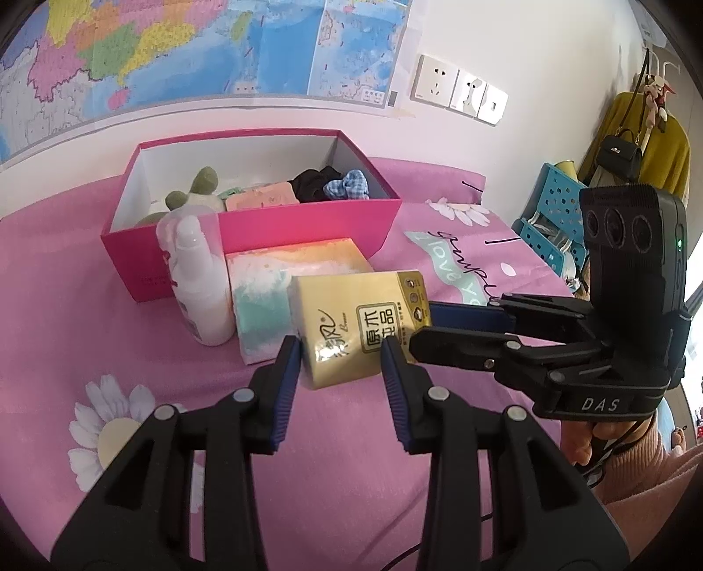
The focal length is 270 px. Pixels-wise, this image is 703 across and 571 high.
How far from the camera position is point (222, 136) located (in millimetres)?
288

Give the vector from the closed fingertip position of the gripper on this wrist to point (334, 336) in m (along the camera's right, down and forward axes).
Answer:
(-0.002, -0.008, -0.013)

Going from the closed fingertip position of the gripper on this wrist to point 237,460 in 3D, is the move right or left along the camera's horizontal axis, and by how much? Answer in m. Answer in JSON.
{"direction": "left", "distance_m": 0.026}

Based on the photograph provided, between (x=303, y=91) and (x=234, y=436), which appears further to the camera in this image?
(x=303, y=91)

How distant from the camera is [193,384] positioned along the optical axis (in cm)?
17.8

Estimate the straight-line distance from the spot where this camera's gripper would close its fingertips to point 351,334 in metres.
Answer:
0.014

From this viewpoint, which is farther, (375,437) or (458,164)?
(458,164)

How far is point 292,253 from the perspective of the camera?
9.06 inches

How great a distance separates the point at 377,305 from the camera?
0.426 feet

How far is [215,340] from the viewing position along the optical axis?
8.09 inches

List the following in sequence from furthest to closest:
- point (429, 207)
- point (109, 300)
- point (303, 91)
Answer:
point (429, 207) > point (303, 91) > point (109, 300)

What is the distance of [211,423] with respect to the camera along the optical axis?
2.53 inches

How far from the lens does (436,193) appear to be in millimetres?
524

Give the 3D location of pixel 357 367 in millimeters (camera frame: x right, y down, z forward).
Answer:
(8, 41, 117)

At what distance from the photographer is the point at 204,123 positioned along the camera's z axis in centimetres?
29.7

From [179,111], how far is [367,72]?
0.278 meters

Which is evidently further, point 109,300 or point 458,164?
point 458,164

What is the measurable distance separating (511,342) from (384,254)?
0.249 m

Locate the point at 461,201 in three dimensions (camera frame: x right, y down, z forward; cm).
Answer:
(27.9, -17.1, 56.2)

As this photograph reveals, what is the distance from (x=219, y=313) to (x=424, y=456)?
0.198m

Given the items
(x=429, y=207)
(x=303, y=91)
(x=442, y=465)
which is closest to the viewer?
(x=442, y=465)

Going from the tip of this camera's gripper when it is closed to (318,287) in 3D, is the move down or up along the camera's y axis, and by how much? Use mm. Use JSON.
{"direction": "up", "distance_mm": 29}

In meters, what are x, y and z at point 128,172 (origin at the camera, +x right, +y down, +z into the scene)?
(-0.230, -0.111, 0.208)

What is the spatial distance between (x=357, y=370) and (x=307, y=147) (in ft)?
1.079

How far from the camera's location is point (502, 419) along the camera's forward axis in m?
0.065

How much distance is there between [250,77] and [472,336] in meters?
0.380

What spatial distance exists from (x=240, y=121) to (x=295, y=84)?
94 mm
